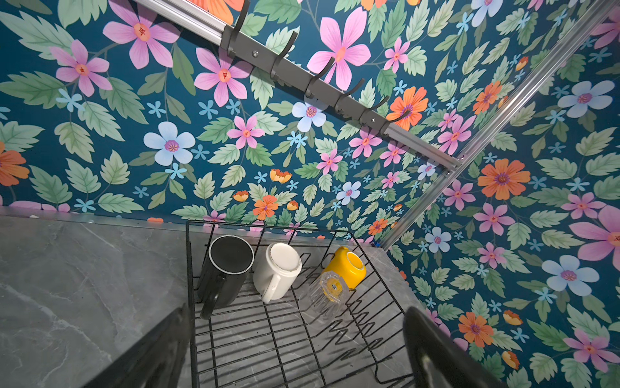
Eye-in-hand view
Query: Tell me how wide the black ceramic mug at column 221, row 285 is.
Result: 72 millimetres
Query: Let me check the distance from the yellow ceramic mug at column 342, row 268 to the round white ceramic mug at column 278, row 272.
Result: 167 millimetres
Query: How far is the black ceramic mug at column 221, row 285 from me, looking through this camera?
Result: 352 millimetres
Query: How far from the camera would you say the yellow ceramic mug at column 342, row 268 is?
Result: 505 millimetres
